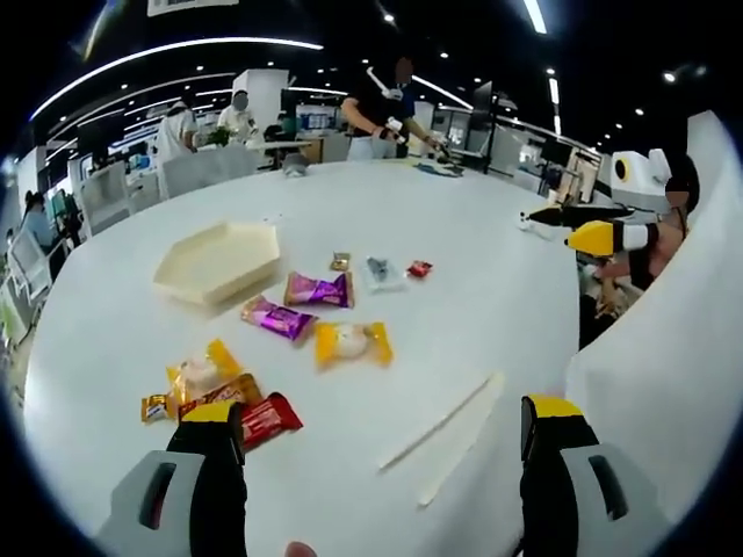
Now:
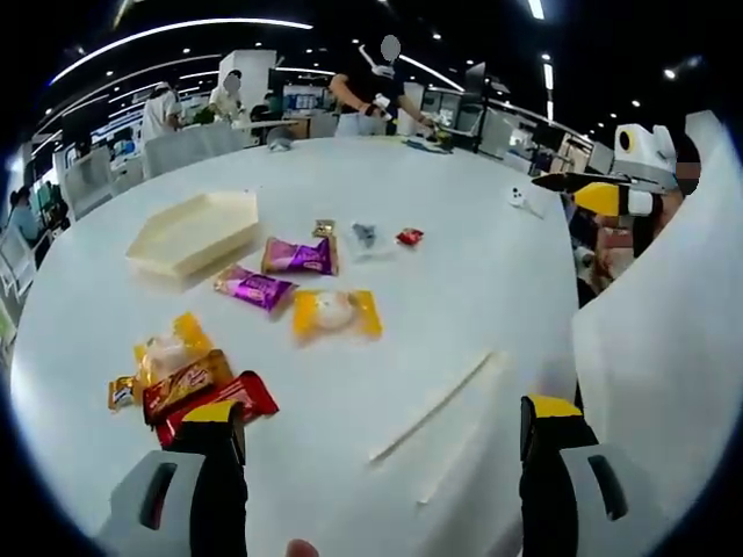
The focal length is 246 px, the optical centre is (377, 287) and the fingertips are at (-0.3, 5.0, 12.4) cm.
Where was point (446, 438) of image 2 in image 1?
[448, 449]
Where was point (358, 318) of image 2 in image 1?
[371, 347]
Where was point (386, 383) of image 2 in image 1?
[395, 403]
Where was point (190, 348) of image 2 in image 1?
[223, 372]
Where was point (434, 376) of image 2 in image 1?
[439, 397]
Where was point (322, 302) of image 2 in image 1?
[340, 334]
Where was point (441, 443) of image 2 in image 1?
[443, 453]
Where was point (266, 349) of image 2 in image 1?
[291, 374]
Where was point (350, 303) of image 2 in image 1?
[364, 335]
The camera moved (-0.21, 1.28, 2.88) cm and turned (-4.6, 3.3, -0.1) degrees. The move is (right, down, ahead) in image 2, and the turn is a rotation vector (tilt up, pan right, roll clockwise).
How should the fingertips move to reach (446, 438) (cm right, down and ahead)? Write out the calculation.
In image 1: (448, 449)
Lens distortion: too large to triangulate
Depth ≈ 13.9 cm
Right of the camera ≈ 4.7 cm
Down from the camera ≈ 10.2 cm
From the fingertips = (right, down, depth) - fingertips = (4.7, 10.2, 13.9) - (-0.3, 5.0, 12.4) = (5.0, 5.2, 1.5) cm
Would closing now pinch that exact spot? no
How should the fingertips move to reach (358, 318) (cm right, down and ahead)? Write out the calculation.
In image 1: (371, 347)
Lens distortion: small
Without the rotation = (371, 347) rotated by (4.6, -3.3, 0.1) degrees = (357, 327)
Shift in y = 327 - 318 = 9 px, too small to triangulate
Depth ≈ 20.4 cm
Right of the camera = (x - centre x) · depth / focal length = (358 - 377) · 20.4 / 246 = -1.6 cm
Down from the camera = (y - centre y) · depth / focal length = (318 - 287) · 20.4 / 246 = 2.6 cm
From the fingertips = (right, down, depth) - fingertips = (-1.6, 2.6, 20.4) - (-0.3, 5.0, 12.4) = (-1.3, -2.4, 8.0) cm
Would closing now pinch that exact spot? no
